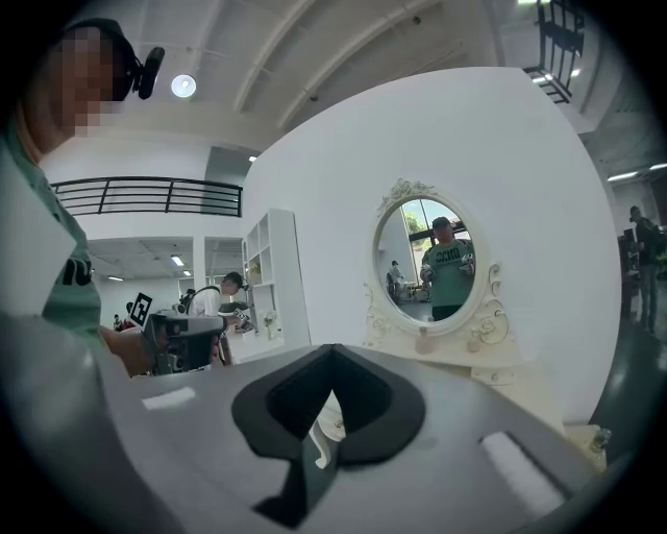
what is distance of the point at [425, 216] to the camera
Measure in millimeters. Approximately 596 millimeters.
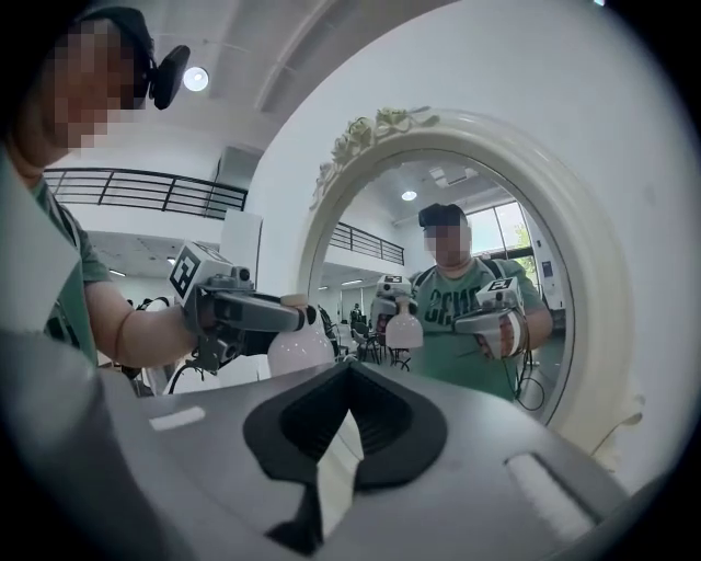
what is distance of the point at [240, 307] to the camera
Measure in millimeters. Approximately 139 millimeters.
